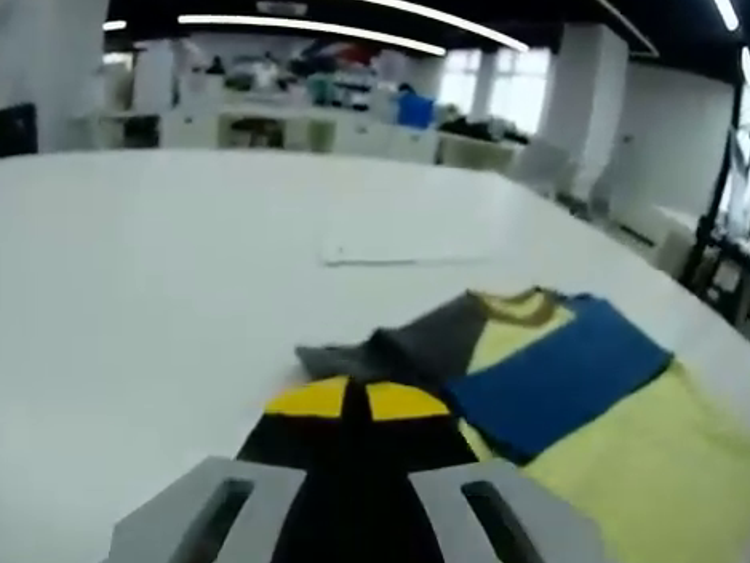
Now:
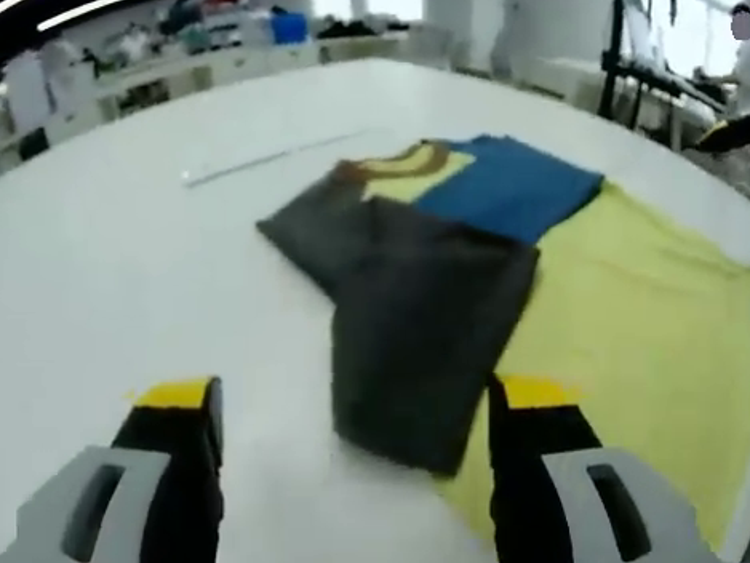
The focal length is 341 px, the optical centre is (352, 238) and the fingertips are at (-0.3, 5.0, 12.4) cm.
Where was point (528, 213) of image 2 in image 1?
[606, 380]
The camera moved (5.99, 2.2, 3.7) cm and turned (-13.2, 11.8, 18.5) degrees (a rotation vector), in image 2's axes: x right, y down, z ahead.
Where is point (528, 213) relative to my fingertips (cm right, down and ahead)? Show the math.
Same point in image 1: (606, 380)
Lens distortion: too large to triangulate
Estimated depth ≈ 26.2 cm
Right of the camera ≈ 14.9 cm
Down from the camera ≈ -2.2 cm
From the fingertips = (right, down, depth) − fingertips = (14.9, -2.2, 26.2) − (-0.3, 5.0, 12.4) = (15.2, -7.2, 13.8) cm
Between the fingers? no
